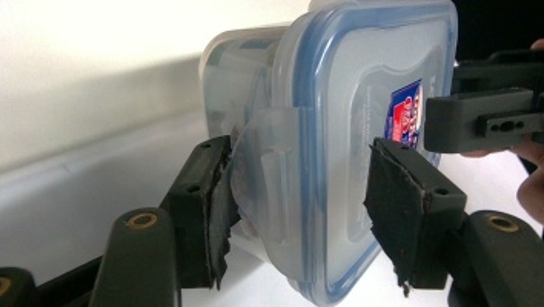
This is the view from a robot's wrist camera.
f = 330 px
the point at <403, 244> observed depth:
81 millimeters.
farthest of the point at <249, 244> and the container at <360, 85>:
The point at <249, 244>.
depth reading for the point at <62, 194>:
122 millimeters.
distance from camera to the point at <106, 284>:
53 millimeters.
